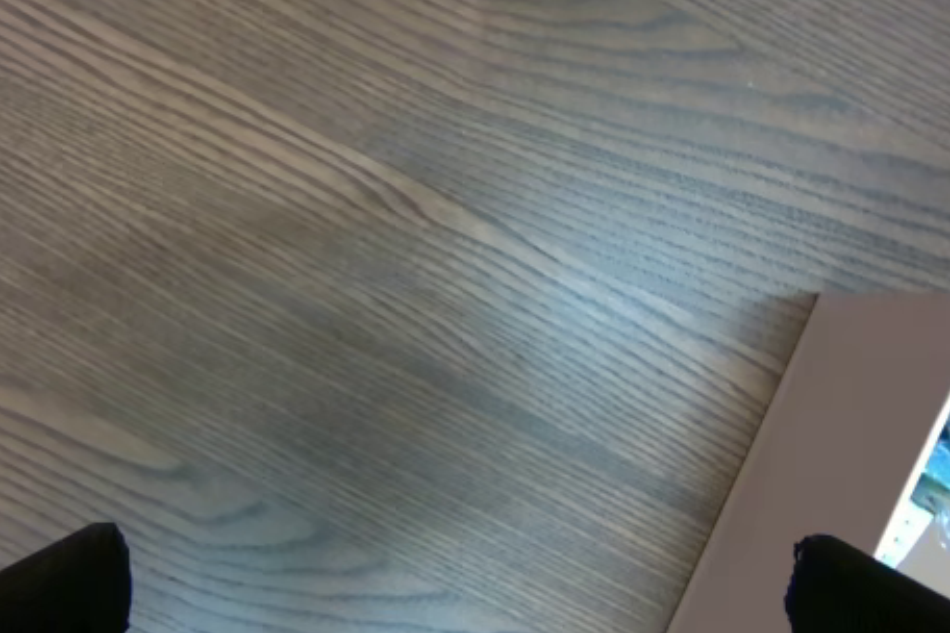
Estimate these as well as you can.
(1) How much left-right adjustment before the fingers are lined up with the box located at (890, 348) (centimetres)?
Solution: 15.5 right
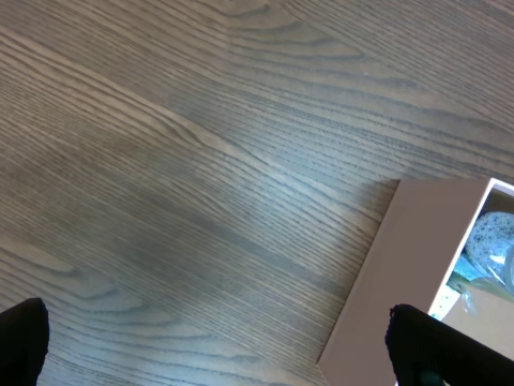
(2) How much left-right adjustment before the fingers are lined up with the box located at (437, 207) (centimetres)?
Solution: 15.4 right
